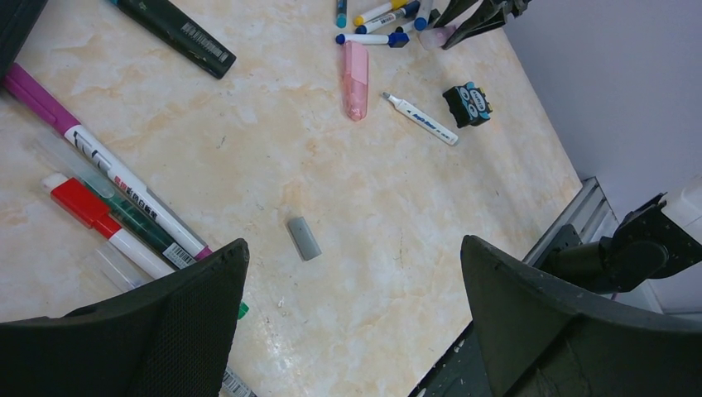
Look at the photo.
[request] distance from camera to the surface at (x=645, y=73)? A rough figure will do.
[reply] approximately 57 centimeters
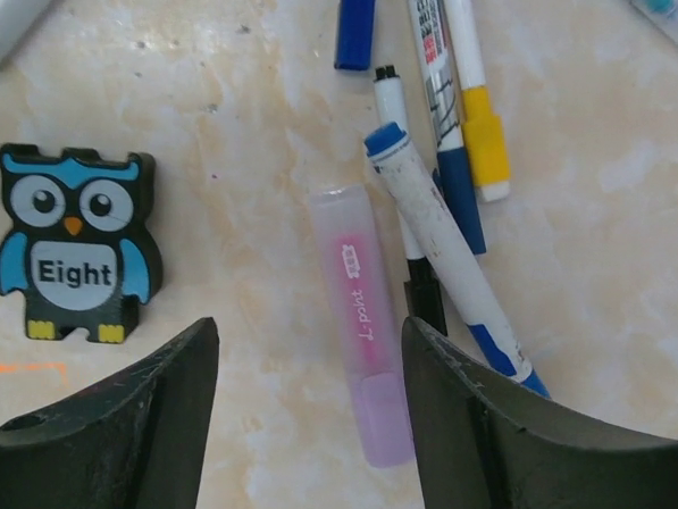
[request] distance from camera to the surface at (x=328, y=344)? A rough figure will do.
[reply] approximately 20 centimeters
